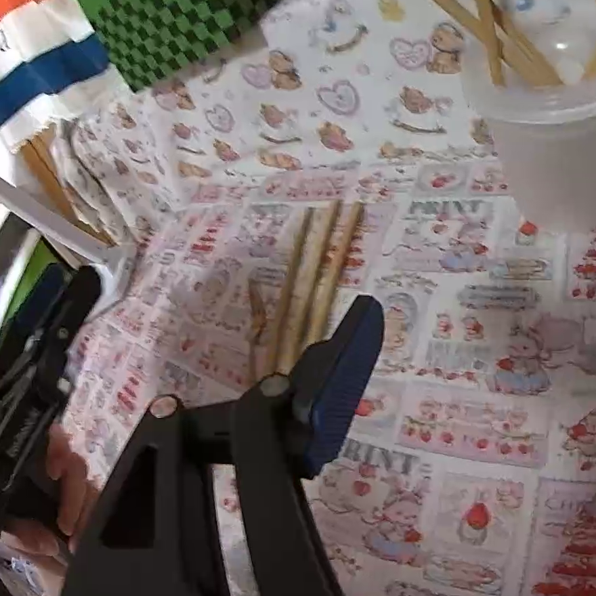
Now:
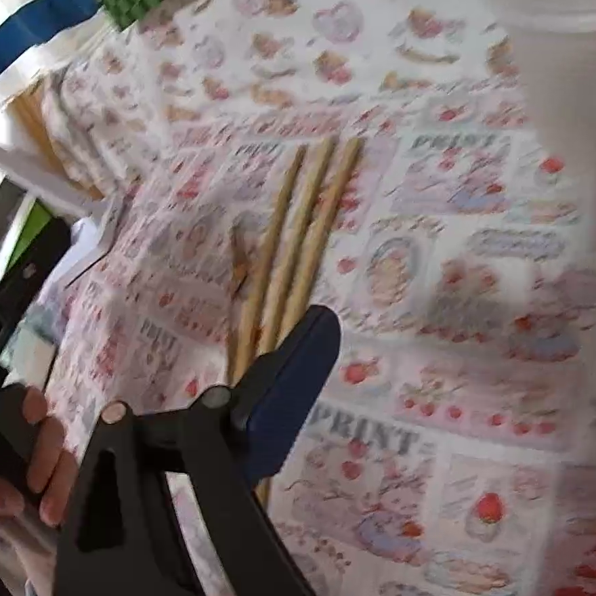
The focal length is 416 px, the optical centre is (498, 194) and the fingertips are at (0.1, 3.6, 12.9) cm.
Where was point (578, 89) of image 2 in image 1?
[546, 168]
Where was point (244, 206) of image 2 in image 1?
[259, 262]
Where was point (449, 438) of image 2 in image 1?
[443, 459]
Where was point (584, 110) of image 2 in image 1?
[553, 185]
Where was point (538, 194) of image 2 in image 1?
[517, 254]
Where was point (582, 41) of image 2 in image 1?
[546, 132]
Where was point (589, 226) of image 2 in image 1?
[560, 281]
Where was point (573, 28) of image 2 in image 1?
[540, 120]
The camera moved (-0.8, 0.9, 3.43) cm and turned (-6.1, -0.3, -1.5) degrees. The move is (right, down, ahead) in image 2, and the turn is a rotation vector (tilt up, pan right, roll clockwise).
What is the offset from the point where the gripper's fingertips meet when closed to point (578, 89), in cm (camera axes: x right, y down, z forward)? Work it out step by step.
Same point in image 1: (546, 168)
Lens distortion: too large to triangulate
Depth ≈ 16.7 cm
Right of the camera ≈ 3.3 cm
Down from the camera ≈ -4.4 cm
Offset = (right, down, depth) − fingertips = (3.3, -4.4, 16.7) − (0.1, 3.6, 12.9) = (3.2, -8.0, 3.8) cm
Between the fingers? no
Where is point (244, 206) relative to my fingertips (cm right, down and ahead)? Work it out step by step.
Same point in image 1: (259, 262)
Lens distortion: noticeable, but triangulation still works here
Corrected for the turn = (259, 262) rotated by (6.1, 0.3, 1.5) degrees = (263, 211)
Disparity in x = 263 − 244 = 19 px
Pixels from centre = 263 − 498 = -235 px
Depth = (focal length × move right − pixels from centre × move ahead) ÷ disparity = (416 × (-0.8) − (-235) × 3.43) ÷ 19 = (-332.8 − (-806.05)) ÷ 19 = 473.25 ÷ 19 = 24.9 cm
Right of the camera ≈ -17.6 cm
Down from the camera ≈ 0.8 cm
Offset = (right, down, depth) − fingertips = (-17.6, 0.8, 24.9) − (0.1, 3.6, 12.9) = (-17.7, -2.8, 12.0) cm
Between the fingers? no
